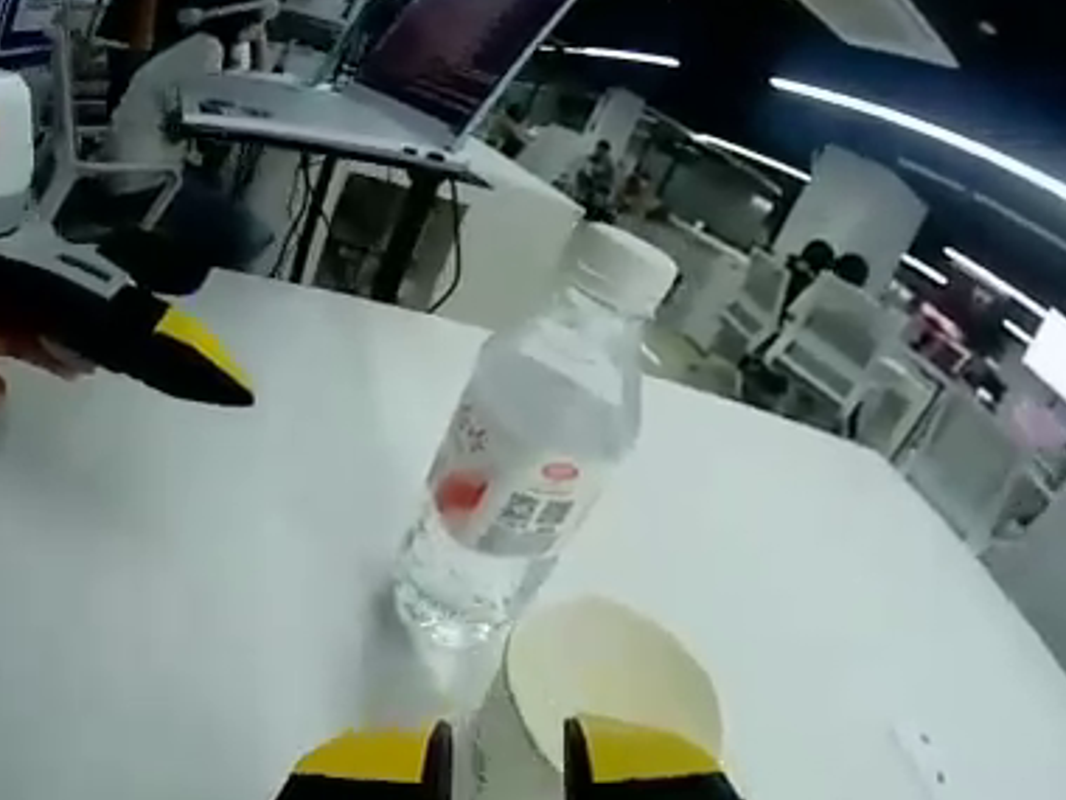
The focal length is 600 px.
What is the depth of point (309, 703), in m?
0.199
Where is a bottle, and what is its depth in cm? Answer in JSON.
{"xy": [545, 419], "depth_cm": 18.4}
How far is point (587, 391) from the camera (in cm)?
18.5
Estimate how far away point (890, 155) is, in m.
3.682
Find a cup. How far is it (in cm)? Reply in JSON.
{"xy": [590, 655], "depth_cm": 16.6}
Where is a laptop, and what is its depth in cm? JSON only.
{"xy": [453, 51], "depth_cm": 50.6}
